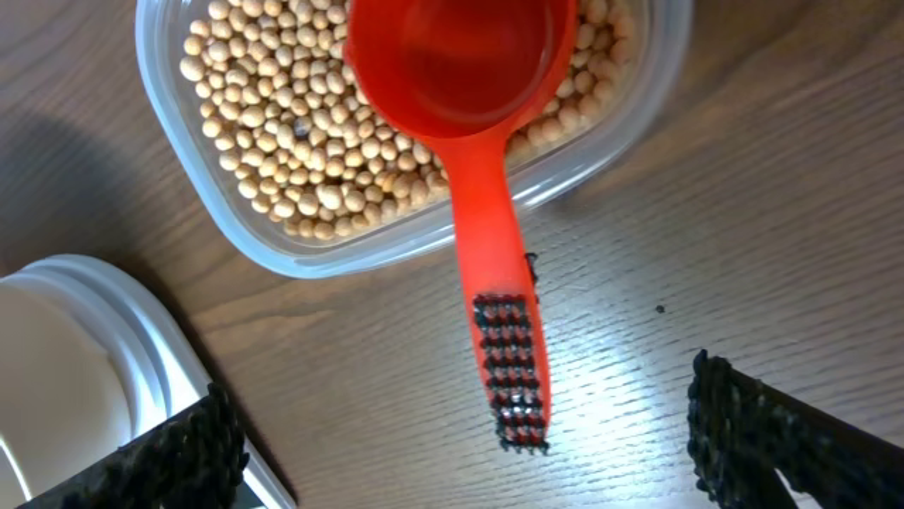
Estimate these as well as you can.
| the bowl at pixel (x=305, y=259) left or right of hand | Left |
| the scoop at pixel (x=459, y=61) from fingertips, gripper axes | Right: 0.3 centimetres / up: 6.6 centimetres / forward: 7.9 centimetres |
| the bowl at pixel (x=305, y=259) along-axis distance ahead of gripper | 7.0 centimetres |
